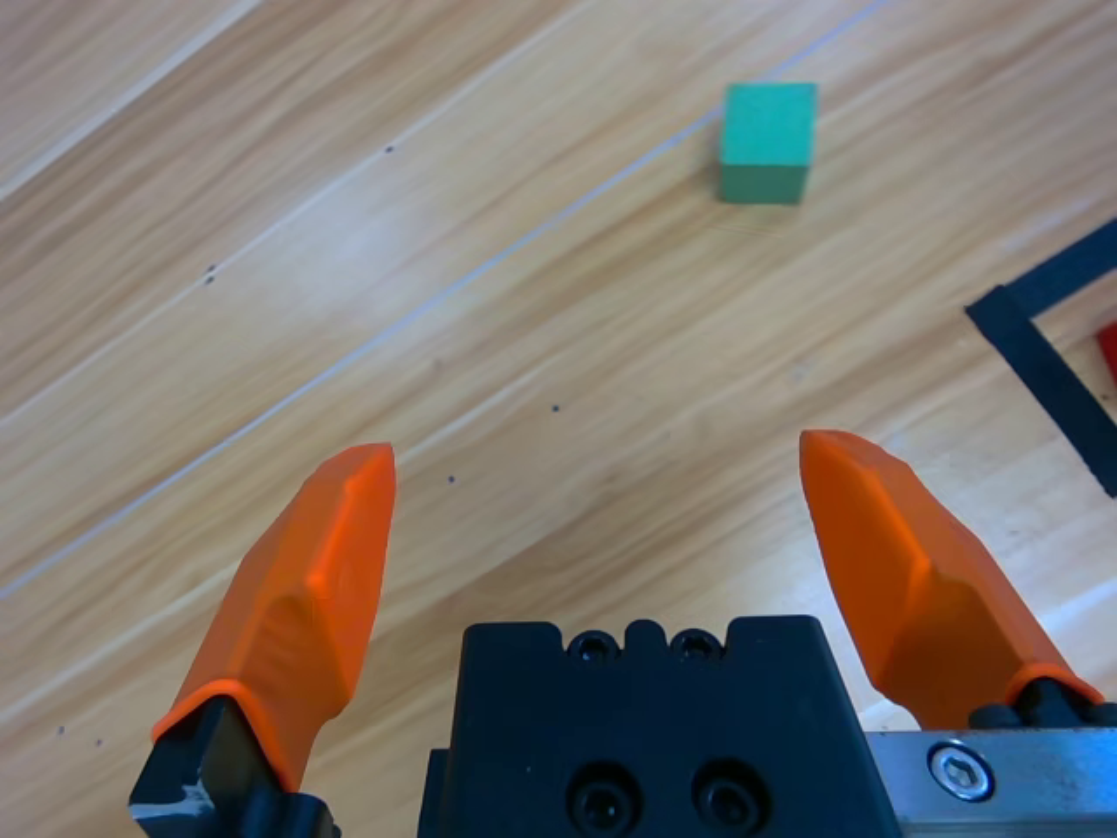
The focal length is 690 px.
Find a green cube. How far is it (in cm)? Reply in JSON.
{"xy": [768, 142], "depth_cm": 30.8}
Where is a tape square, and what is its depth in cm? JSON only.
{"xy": [1048, 358], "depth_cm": 30.6}
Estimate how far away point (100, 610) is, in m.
0.404
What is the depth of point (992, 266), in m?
0.317
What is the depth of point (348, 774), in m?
0.356
